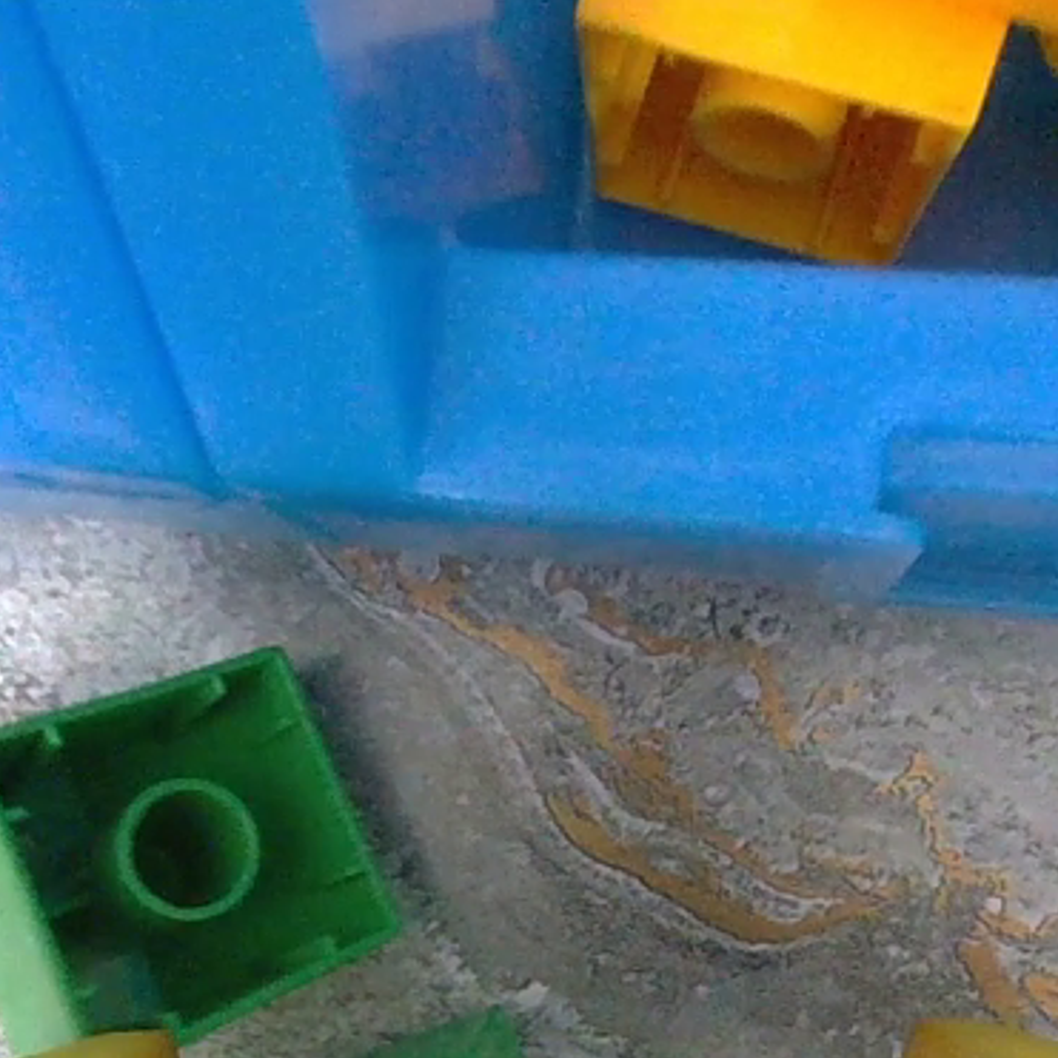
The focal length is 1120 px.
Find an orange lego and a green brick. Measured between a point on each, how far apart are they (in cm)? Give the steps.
Orange lego: at (785, 109), depth ≈ 8.7 cm
Green brick: at (149, 851), depth ≈ 10.8 cm
Gap across the image ≈ 8.4 cm
Depth gap = 10.8 - 8.7 = 2.1 cm
Total distance = √(gap across the image² + depth gap²) = √(8.4² + 2.1²) = 8.7 cm
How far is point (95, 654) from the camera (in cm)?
12.5
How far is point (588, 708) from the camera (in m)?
0.118
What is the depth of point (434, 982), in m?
0.119
